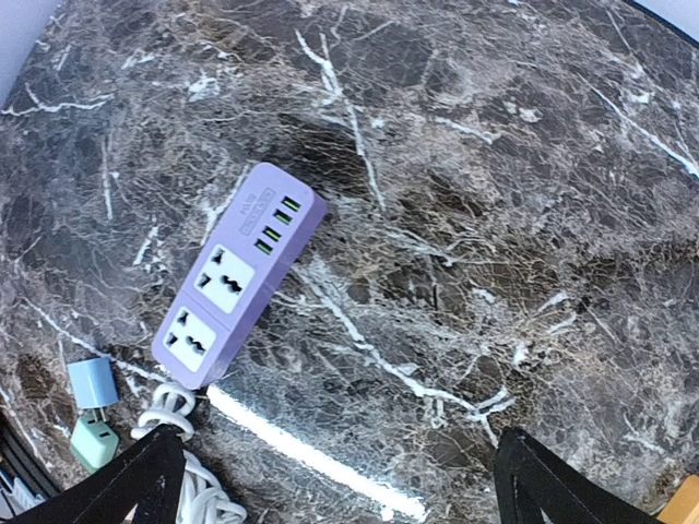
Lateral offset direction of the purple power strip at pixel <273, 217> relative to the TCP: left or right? The purple power strip at pixel <273, 217> is positioned to the gripper's left.
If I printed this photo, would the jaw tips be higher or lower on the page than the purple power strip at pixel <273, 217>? In the photo, the jaw tips appear lower than the purple power strip at pixel <273, 217>.
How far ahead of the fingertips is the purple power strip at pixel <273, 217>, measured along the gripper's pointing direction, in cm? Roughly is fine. Moving straight along its axis, the tool tip reaches the level of the purple power strip at pixel <273, 217> after 15 cm.
